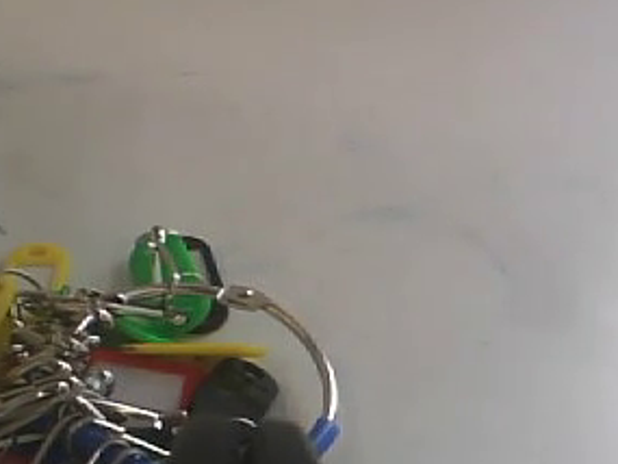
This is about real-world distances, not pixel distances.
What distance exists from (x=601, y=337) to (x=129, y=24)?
0.946 ft

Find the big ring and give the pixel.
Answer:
[317,358]

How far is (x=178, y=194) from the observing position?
427 millimetres

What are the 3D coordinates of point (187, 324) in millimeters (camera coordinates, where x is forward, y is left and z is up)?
(354, 40, -31)

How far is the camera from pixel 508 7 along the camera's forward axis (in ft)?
1.92

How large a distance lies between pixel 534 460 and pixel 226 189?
0.17 metres

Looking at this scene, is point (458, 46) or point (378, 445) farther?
point (458, 46)

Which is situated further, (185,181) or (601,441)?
(185,181)

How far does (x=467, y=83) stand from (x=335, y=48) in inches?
2.69

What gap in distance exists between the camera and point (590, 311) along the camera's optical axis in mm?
391

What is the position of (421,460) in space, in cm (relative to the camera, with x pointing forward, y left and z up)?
(32.9, -3.4, -6.9)

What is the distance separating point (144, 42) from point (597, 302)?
0.26 meters

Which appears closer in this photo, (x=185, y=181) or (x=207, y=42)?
(x=185, y=181)

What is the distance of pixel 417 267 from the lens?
0.40m

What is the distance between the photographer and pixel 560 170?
462 millimetres

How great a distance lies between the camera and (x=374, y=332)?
0.37 meters

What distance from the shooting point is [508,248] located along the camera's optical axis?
416 mm

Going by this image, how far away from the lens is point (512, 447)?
0.34m
